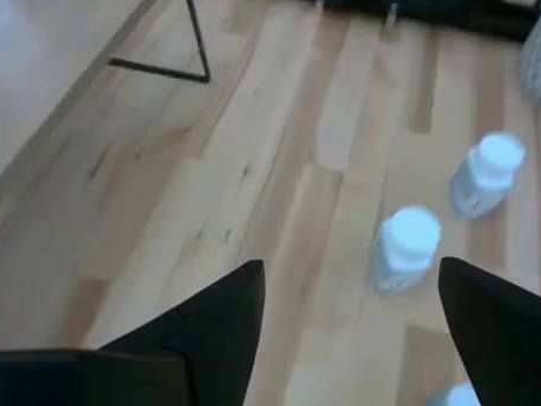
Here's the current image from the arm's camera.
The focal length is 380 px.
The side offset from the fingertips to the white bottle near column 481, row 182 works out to 142 mm right.
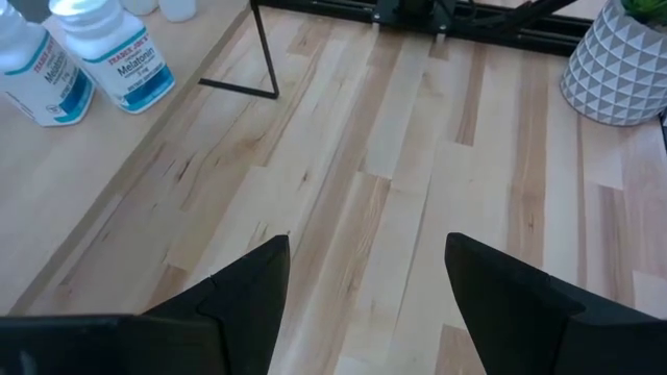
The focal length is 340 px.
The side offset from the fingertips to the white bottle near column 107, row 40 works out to 178 mm left.
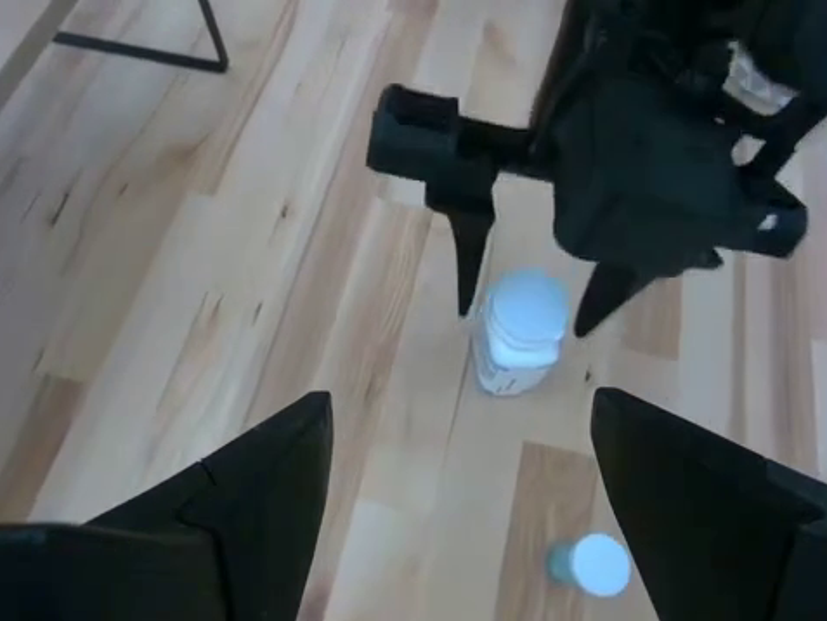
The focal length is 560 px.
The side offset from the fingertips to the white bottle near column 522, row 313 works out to 45 mm right.
